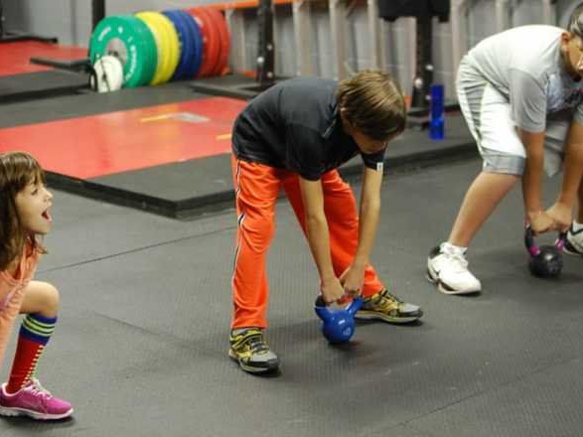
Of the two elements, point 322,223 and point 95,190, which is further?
point 95,190

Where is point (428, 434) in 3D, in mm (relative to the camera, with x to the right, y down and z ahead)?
(323, 509, 3004)

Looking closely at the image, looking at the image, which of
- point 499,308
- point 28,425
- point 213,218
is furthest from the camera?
point 213,218

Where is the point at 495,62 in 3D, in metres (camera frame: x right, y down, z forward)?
(0.67, -0.51, 4.19)

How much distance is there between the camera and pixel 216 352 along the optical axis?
3563 mm

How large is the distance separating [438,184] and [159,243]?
1.48 meters

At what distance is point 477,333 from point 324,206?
585mm

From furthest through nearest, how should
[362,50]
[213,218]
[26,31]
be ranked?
[26,31] → [362,50] → [213,218]

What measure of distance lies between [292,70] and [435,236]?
355 centimetres

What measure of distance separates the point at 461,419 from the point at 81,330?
1.22 meters

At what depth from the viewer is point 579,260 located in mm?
4482

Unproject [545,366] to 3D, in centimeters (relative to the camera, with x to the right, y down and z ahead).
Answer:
(68, 40, 343)

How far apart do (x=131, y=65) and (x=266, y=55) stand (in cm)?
90

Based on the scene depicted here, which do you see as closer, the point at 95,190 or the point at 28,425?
the point at 28,425

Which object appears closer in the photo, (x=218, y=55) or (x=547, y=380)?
(x=547, y=380)

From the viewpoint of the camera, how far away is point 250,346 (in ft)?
11.3

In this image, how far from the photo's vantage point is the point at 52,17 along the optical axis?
9.64 m

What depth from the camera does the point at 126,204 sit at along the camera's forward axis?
5.24 m

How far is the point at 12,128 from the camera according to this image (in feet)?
21.5

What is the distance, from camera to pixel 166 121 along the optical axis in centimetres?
674

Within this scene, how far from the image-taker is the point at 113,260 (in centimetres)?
447

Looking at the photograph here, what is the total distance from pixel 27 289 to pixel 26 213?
0.78ft

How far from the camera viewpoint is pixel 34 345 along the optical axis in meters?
2.97
